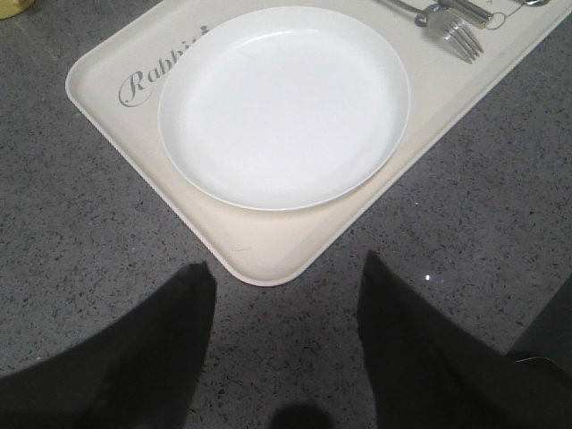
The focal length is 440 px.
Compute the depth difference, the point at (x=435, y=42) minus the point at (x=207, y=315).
240 millimetres
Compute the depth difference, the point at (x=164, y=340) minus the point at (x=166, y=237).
-218 millimetres
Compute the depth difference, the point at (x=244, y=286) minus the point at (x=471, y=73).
-56 millimetres
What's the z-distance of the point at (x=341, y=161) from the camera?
313 millimetres
